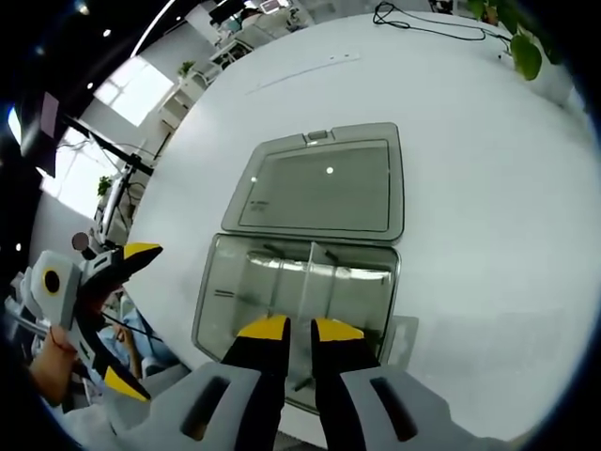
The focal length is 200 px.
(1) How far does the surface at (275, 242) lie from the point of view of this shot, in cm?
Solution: 16 cm
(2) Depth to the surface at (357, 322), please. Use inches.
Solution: 5 in
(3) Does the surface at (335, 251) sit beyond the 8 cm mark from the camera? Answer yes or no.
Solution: yes
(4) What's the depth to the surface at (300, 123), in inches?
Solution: 10 in
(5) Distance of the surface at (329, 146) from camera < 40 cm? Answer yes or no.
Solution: yes
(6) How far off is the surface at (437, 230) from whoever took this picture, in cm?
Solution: 13 cm
